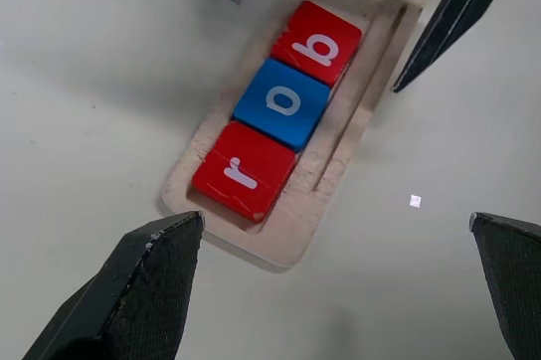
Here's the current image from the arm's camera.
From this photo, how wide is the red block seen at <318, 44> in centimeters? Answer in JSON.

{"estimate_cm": 3.0}

